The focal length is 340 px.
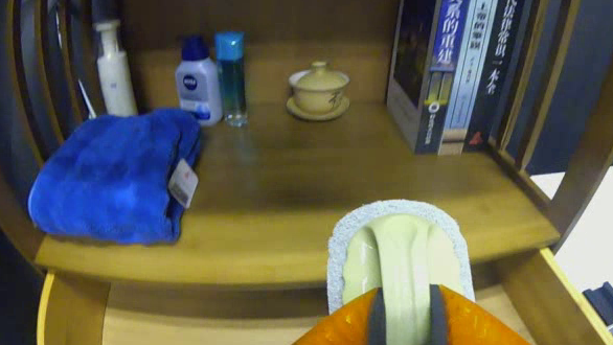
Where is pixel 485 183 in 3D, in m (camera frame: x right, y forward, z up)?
(0.204, 0.355, -0.017)

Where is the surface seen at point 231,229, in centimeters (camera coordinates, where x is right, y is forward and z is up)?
(-7.2, 31.5, -6.0)

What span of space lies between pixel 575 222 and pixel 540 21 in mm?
255

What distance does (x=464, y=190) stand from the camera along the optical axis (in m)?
0.35

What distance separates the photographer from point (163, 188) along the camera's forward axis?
28.9 centimetres

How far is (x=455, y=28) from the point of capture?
1.000 ft

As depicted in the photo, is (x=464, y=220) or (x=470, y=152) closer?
(x=464, y=220)

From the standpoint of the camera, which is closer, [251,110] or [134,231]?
[134,231]

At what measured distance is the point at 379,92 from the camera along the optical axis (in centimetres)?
55.4

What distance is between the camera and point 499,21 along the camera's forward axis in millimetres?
292

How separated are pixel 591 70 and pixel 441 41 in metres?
0.93

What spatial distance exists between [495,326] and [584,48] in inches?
45.59

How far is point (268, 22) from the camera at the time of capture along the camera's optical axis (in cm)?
47.3

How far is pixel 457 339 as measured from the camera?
0.09 metres

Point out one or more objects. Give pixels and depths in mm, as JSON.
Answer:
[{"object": "saucer", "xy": [317, 114], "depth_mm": 481}, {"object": "blue cap", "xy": [195, 48], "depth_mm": 421}]

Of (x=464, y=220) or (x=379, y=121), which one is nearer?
(x=464, y=220)

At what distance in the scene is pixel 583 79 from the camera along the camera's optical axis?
2.673 ft

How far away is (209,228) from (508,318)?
13.66 inches
